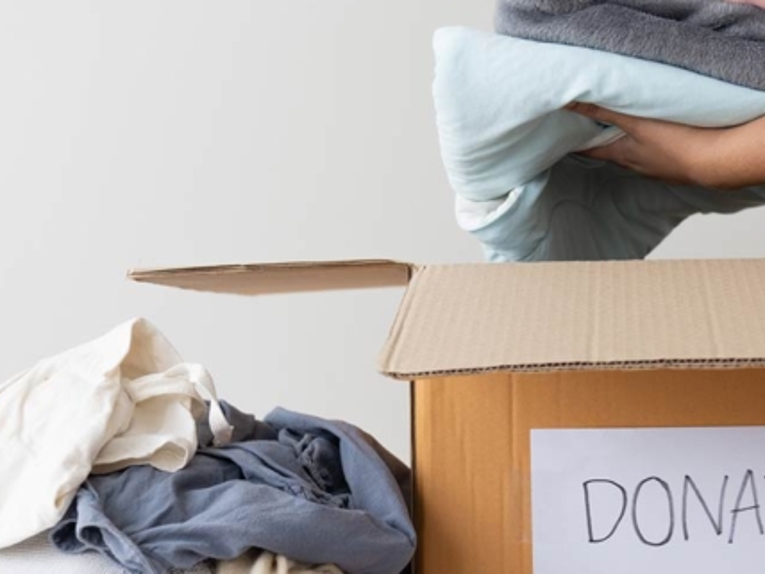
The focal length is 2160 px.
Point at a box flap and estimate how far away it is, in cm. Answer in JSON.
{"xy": [279, 278], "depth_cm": 141.5}
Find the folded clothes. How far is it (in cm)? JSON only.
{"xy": [537, 136], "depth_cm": 144.0}
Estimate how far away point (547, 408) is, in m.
1.323
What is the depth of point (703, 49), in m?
1.404
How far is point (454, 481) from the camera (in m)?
1.333
